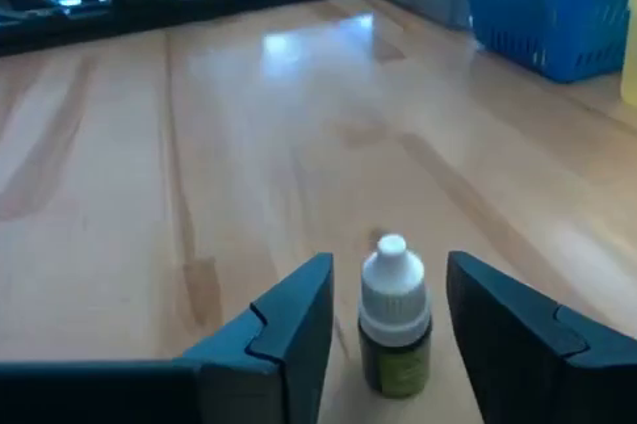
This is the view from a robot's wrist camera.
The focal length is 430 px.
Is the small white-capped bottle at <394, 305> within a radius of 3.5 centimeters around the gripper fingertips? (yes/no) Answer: Yes.
